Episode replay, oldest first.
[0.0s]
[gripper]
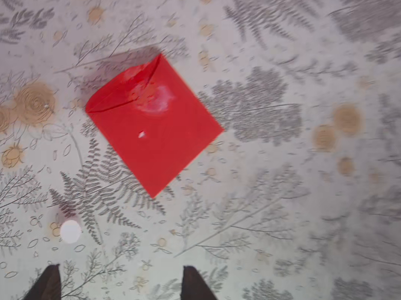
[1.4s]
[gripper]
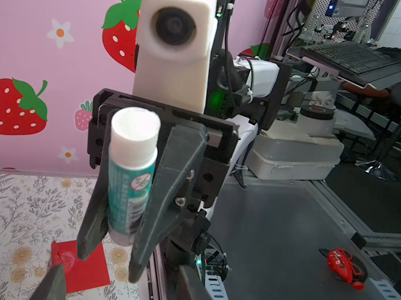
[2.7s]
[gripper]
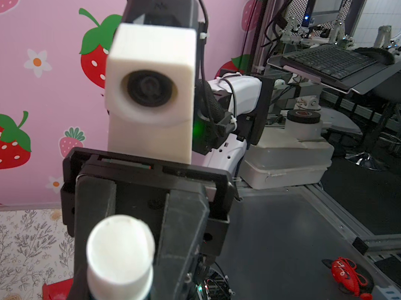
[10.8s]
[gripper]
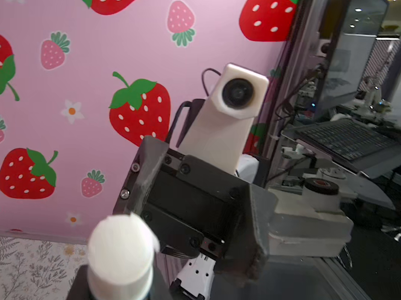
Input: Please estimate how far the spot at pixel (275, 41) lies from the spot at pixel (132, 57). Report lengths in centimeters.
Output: About 34.6cm
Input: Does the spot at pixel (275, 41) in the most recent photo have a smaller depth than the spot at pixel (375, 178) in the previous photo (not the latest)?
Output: Yes
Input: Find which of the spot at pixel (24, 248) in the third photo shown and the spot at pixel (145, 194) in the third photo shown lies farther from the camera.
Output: The spot at pixel (24, 248) in the third photo shown
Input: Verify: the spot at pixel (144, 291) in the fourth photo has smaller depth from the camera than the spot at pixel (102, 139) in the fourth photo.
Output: Yes
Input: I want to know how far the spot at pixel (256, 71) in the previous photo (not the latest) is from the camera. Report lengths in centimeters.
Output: About 67.9cm
